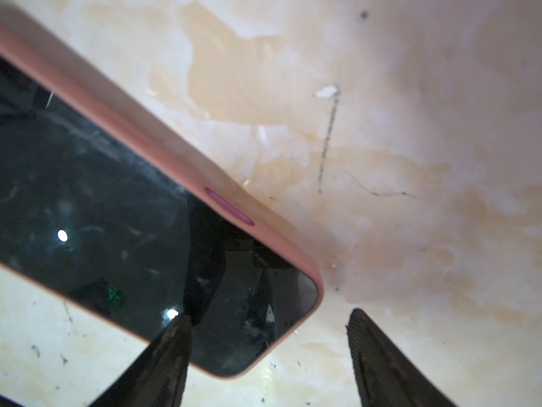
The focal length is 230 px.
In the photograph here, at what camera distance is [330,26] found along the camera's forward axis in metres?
0.066

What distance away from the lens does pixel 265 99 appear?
0.244 ft

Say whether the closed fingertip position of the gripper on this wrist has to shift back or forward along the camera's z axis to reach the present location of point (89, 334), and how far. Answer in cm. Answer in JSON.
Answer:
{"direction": "forward", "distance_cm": 2.0}

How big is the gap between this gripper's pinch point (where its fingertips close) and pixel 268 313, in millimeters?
4

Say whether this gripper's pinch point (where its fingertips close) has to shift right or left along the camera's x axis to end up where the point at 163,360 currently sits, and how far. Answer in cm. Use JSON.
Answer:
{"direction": "left", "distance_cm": 3.2}

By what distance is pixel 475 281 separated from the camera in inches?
4.01

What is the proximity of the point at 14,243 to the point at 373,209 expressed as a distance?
13.8cm

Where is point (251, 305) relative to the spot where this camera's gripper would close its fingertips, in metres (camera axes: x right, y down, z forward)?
(-0.006, -0.007, 0.000)

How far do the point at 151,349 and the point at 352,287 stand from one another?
81 millimetres

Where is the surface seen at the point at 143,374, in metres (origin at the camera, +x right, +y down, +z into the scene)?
(-0.036, 0.045, 0.065)

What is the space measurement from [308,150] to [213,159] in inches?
1.35

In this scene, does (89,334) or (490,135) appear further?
(89,334)

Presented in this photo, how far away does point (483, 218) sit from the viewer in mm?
90

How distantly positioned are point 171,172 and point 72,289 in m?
0.068

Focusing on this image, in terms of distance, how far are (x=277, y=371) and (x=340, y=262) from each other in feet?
0.232

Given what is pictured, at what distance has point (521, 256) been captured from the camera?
97 millimetres

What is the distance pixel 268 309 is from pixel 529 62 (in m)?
0.118

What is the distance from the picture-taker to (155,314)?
3.90 inches

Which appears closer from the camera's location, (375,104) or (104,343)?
(375,104)

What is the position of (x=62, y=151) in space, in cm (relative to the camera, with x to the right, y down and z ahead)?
(-6.7, -1.6, 7.2)

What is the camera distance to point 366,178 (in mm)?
84

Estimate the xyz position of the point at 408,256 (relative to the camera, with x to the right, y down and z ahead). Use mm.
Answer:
(57, 20, 97)

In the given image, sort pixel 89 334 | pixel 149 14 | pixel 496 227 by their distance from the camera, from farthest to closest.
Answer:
1. pixel 89 334
2. pixel 496 227
3. pixel 149 14

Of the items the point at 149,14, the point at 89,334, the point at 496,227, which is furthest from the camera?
the point at 89,334

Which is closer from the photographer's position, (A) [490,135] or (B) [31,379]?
(A) [490,135]

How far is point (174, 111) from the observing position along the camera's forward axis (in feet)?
0.250

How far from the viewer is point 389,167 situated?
83 mm
